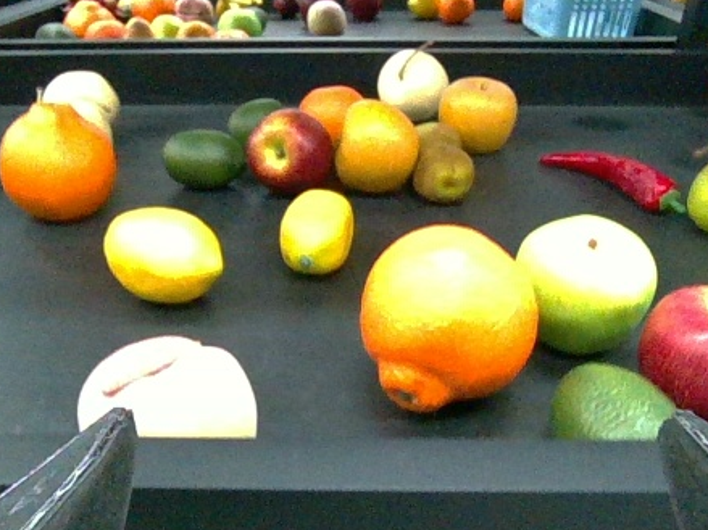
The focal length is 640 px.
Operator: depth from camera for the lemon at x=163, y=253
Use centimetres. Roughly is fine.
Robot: 42 centimetres
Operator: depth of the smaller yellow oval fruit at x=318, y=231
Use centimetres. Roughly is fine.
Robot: 47 centimetres
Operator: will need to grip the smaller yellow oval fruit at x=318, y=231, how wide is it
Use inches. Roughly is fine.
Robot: 2 inches
